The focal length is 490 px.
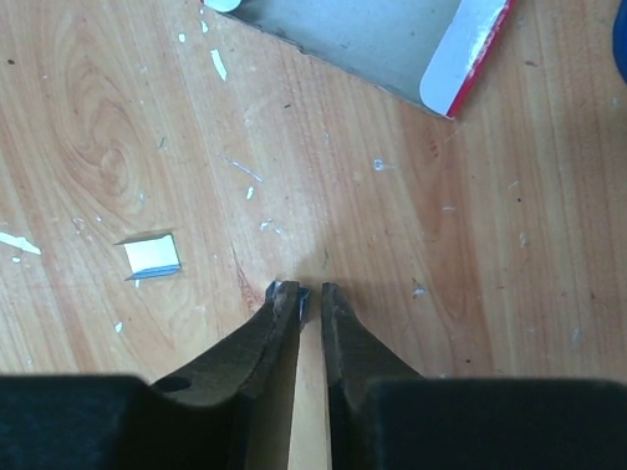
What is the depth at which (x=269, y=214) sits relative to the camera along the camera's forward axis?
0.491 ft

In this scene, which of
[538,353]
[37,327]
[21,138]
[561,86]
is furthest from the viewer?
[37,327]

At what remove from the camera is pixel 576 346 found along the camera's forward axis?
137 mm

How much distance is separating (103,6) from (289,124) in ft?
0.22

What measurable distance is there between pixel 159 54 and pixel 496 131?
0.325 feet

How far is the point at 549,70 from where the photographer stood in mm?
118

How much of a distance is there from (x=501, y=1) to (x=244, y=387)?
0.10 metres

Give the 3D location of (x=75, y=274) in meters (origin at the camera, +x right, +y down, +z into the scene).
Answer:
(-0.085, 0.014, 0.176)

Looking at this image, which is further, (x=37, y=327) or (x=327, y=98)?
(x=37, y=327)

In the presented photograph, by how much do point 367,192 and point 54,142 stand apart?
4.15 inches

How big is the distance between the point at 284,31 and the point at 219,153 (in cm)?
4.1

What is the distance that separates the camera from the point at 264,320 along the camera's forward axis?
0.11m

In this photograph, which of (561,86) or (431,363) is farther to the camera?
(431,363)

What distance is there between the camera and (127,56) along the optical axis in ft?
0.48

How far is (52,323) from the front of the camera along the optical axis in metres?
0.18

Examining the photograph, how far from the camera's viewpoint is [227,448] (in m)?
0.05

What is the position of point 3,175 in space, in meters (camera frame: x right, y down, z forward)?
(-0.108, -0.021, 0.171)

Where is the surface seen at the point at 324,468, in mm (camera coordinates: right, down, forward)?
(4, 83, 173)

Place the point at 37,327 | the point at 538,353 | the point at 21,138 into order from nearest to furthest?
the point at 538,353, the point at 21,138, the point at 37,327

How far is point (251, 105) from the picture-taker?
14.1 centimetres

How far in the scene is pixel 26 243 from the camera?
0.581 feet
